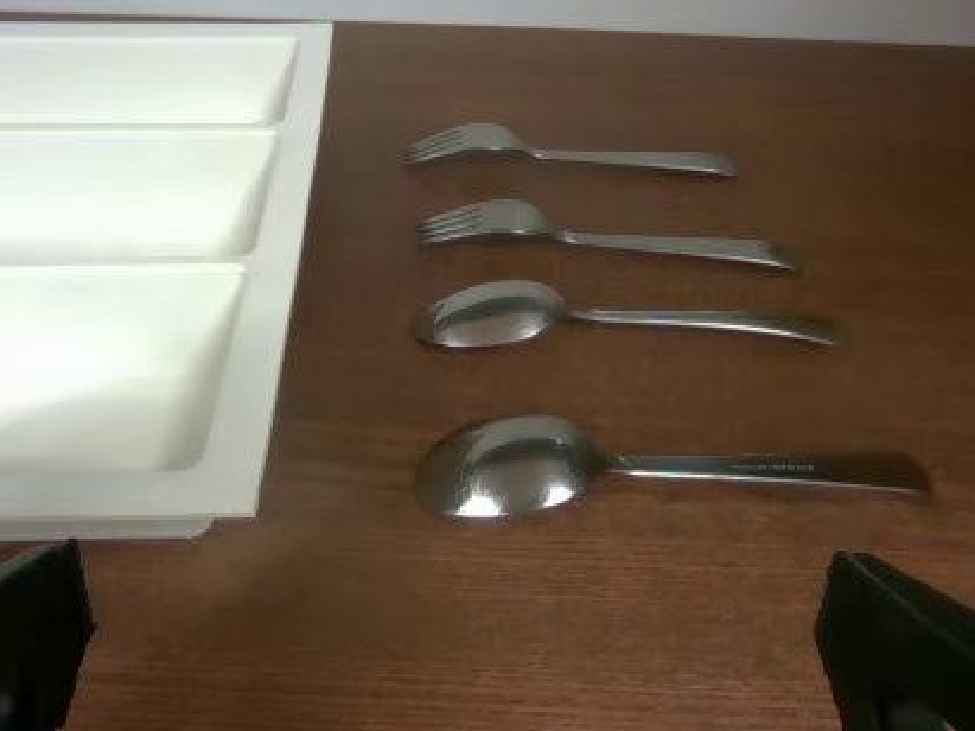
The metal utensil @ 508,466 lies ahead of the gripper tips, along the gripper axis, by 0.155 m.
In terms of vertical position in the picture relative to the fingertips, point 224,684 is further down.
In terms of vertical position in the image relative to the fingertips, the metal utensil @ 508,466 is further up.
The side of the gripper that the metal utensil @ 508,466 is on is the right.
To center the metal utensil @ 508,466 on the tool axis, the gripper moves 0.021 m right and 0.095 m down.
